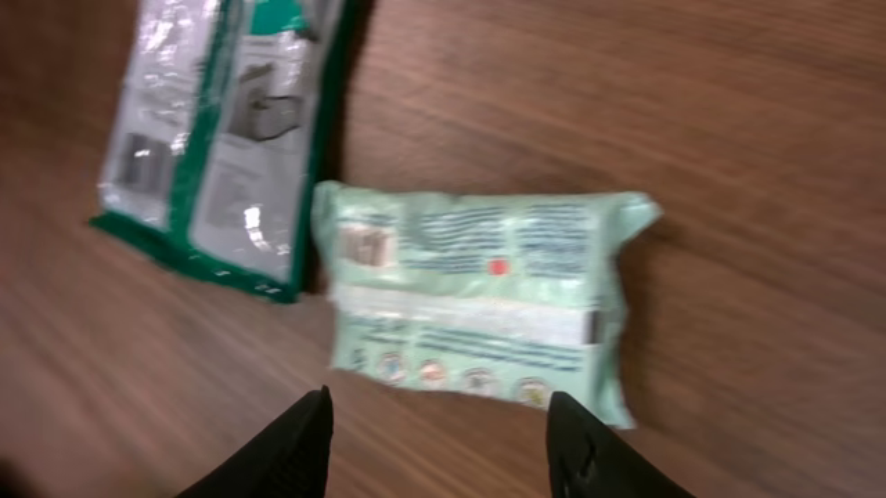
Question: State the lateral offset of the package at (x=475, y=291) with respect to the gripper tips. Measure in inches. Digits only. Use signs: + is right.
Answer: 0.5

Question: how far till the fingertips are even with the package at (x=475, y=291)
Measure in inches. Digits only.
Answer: 2.7

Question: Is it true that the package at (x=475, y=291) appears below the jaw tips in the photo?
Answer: no

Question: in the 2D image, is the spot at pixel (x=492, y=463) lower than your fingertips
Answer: yes

